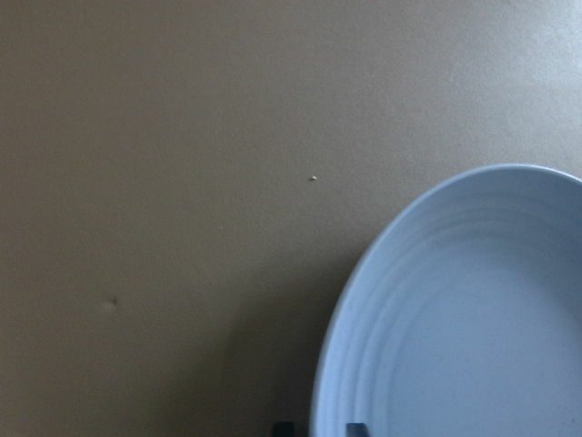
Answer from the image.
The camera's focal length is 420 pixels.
Does the surface at <164, 39> sit beyond the 80mm mark from the camera? True or false?
true
Depth to the surface at <219, 167>, please. In mm, please. Just the number.
171
Is the surface at <234, 65> less than 300mm away from where the picture was taken? True or false?
true
Check whether the distance from the camera to the surface at <108, 208> is below 100mm. True or false?
false
